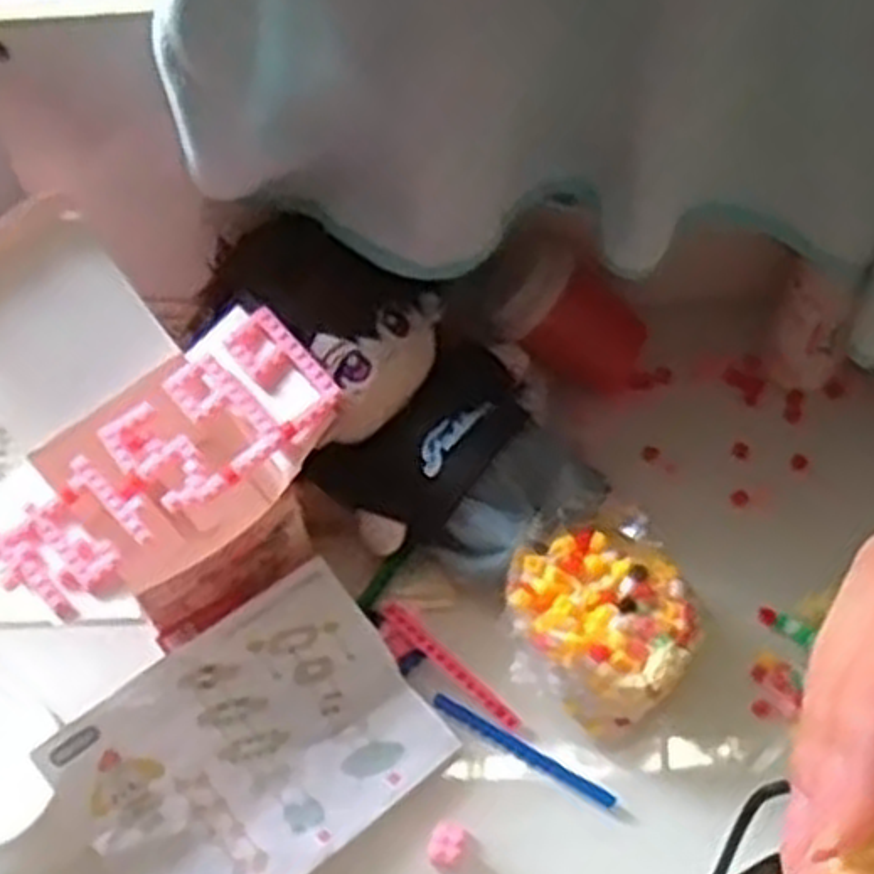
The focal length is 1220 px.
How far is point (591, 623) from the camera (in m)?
0.575
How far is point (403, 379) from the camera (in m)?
0.573
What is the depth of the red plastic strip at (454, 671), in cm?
61.2
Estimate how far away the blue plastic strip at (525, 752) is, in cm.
60.6
